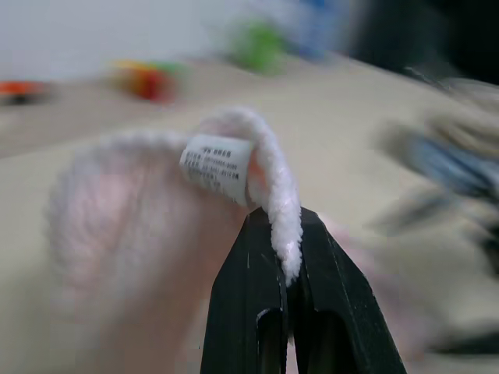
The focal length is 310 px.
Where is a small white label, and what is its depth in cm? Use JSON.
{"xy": [214, 167], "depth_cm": 9.6}
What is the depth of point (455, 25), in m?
0.834
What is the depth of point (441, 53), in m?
0.870
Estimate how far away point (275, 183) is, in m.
0.076
